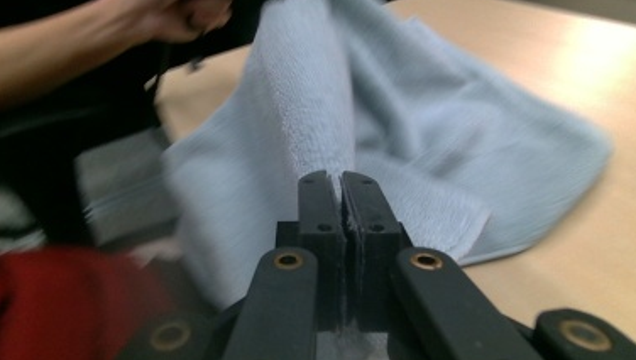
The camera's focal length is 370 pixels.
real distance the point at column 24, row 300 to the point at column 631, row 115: 21.7 in.
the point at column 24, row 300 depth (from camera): 10.4 in.
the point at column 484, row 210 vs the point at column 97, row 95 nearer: The point at column 484, row 210.
